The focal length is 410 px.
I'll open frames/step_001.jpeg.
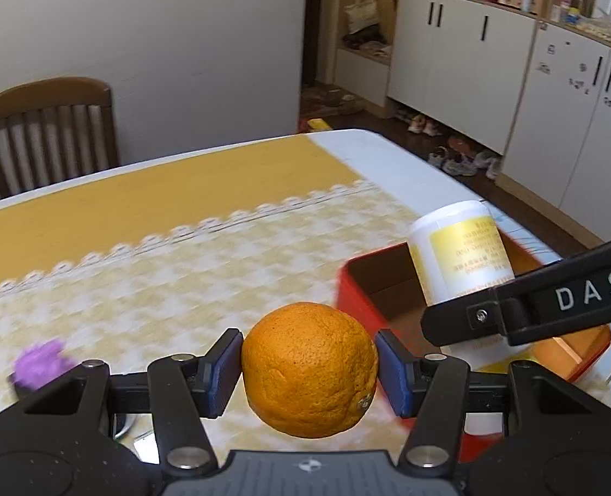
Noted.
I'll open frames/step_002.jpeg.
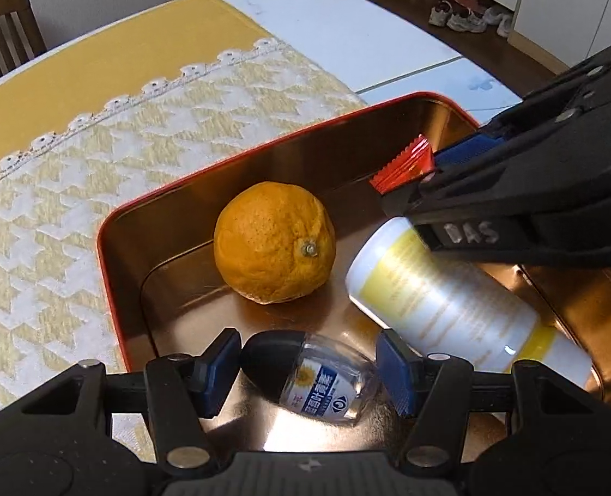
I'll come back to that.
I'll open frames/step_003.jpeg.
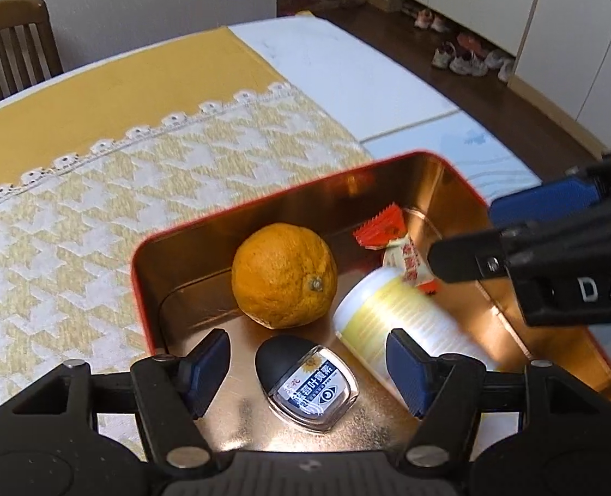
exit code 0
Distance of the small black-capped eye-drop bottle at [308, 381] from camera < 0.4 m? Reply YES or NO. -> YES.
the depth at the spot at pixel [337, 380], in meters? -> In camera coordinates, the spot at pixel [337, 380] has a depth of 0.187 m.
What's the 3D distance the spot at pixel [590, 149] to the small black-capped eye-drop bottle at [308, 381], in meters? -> From the spot at pixel [590, 149] to the small black-capped eye-drop bottle at [308, 381] it is 1.931 m.
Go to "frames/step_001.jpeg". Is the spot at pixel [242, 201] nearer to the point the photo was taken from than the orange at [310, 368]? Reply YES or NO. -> NO.
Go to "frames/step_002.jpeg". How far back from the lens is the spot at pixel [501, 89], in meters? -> The distance from the camera to the spot at pixel [501, 89] is 0.300 m.
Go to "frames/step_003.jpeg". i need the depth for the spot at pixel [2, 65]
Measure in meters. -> The image puts the spot at pixel [2, 65] at a depth of 0.756 m.
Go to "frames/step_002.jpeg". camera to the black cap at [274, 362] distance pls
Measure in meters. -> From the lens, the black cap at [274, 362] is about 0.140 m away.
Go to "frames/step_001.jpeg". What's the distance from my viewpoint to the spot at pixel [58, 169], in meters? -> The spot at pixel [58, 169] is at a depth of 1.032 m.
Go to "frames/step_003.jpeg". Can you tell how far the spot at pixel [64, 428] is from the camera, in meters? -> Looking through the camera, the spot at pixel [64, 428] is about 0.061 m away.
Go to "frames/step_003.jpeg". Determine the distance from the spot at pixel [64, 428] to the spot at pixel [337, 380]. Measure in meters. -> The distance of the spot at pixel [64, 428] from the spot at pixel [337, 380] is about 0.143 m.
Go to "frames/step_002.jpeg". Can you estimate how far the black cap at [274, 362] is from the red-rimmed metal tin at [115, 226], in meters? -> Measured point to point, the red-rimmed metal tin at [115, 226] and the black cap at [274, 362] are 0.087 m apart.
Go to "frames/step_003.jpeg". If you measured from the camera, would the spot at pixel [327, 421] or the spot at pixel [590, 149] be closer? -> In the depth comparison of the spot at pixel [327, 421] and the spot at pixel [590, 149], the closer one is the spot at pixel [327, 421].
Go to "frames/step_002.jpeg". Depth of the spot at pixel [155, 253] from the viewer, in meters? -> Judging by eye, the spot at pixel [155, 253] is 0.188 m from the camera.
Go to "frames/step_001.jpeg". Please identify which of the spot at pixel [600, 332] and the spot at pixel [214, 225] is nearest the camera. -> Between the spot at pixel [600, 332] and the spot at pixel [214, 225], the one closer to the camera is the spot at pixel [600, 332].
